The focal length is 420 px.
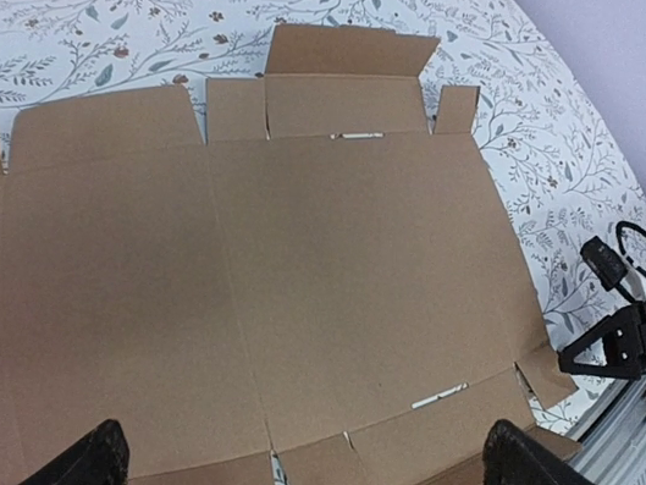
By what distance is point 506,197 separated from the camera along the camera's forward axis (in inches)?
17.37

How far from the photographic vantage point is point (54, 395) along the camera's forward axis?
0.787 feet

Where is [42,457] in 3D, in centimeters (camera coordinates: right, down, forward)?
(-19.6, 15.3, 22.0)

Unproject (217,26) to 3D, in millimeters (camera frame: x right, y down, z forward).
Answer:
(-113, -237, 405)

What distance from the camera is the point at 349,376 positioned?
313 millimetres

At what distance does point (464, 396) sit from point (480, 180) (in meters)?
0.231

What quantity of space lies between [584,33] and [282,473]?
0.854 meters

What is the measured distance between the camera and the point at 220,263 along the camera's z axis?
314mm

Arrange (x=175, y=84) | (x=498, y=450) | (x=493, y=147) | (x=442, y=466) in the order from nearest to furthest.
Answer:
(x=498, y=450), (x=442, y=466), (x=175, y=84), (x=493, y=147)

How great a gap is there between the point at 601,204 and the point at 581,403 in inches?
11.40

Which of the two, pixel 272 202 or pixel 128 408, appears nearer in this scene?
pixel 128 408

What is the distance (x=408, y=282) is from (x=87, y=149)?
303 millimetres

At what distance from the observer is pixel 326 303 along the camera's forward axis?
12.97 inches

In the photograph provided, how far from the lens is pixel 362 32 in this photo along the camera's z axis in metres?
0.349

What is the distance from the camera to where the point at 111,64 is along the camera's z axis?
348 mm

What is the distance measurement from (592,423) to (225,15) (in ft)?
2.042

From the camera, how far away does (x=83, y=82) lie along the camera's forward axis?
1.089ft

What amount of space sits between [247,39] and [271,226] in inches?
8.71

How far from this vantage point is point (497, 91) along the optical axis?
0.514 m

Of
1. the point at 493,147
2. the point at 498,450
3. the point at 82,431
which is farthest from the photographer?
the point at 493,147

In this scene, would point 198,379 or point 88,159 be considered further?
point 88,159

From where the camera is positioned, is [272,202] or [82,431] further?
[272,202]

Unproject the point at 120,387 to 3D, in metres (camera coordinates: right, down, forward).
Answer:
(-0.142, 0.103, 0.258)
